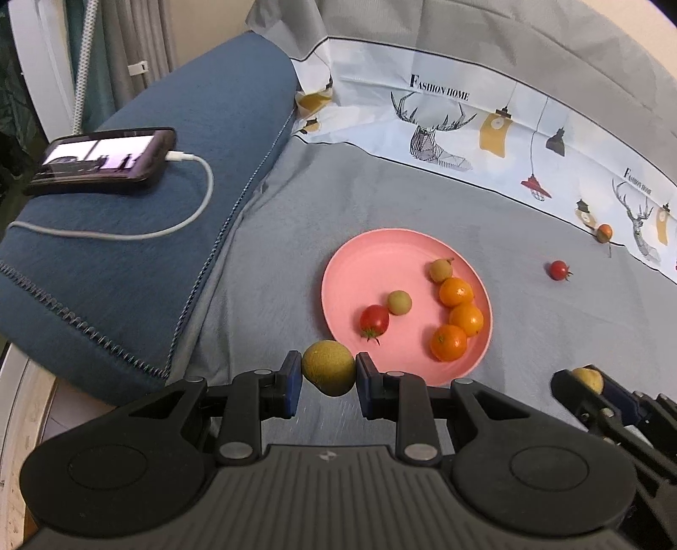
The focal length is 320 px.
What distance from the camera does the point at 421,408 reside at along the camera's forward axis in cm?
7.9

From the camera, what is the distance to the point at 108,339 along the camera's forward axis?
17.6 cm

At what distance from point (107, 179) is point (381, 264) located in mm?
298

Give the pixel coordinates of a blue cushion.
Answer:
(170,240)

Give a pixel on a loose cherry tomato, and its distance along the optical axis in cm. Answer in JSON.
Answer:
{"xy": [558, 269], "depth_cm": 38.5}

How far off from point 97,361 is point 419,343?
294mm

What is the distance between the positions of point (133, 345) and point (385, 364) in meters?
0.230

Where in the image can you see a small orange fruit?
(605,232)

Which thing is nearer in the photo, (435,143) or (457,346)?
(457,346)

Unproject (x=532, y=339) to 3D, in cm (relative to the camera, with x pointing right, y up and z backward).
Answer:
(25.6, -7.2, -33.6)

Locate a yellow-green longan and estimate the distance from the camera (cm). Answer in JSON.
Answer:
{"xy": [329, 367], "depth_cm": 13.0}

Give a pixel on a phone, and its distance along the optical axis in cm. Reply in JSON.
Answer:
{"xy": [105, 158], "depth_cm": 20.1}

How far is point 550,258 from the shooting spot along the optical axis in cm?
41.6

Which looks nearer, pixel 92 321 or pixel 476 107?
pixel 92 321

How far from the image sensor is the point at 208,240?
30.4 cm

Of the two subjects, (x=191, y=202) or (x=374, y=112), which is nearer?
(x=191, y=202)

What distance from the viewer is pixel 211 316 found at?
29.8 centimetres

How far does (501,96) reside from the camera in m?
0.475

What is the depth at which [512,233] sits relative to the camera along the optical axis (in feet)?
1.436

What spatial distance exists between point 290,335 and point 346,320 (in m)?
0.058

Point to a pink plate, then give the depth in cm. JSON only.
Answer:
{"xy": [360, 270], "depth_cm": 35.6}

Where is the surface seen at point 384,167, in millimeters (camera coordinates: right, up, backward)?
(88, 186, -483)

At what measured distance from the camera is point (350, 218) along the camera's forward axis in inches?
16.19
